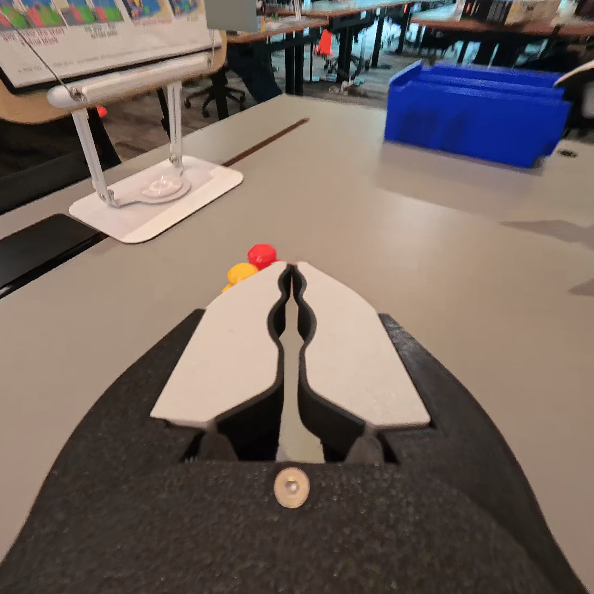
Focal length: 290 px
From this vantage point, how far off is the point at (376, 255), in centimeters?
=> 35.2
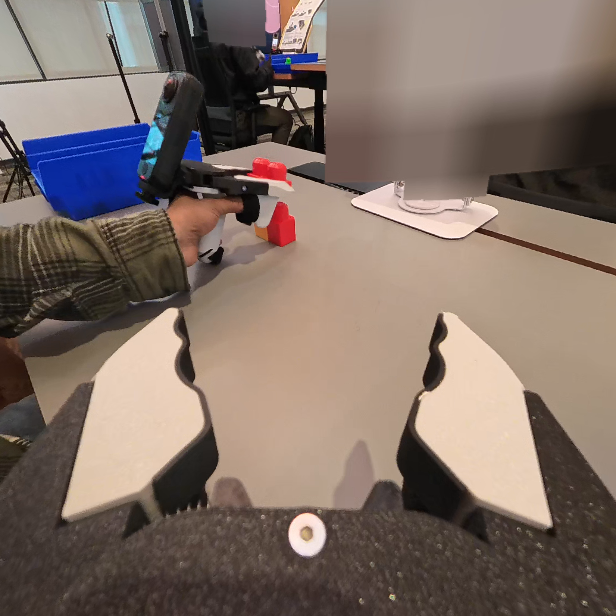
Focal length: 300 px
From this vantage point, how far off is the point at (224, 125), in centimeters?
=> 237.2
